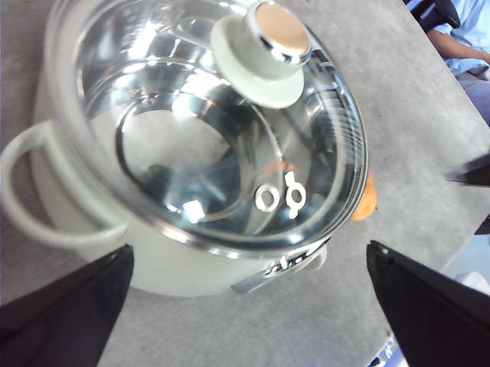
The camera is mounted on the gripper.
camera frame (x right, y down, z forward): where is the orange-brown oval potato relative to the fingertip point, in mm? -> (143, -7, 283)
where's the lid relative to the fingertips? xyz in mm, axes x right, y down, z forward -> (-43, -102, 225)
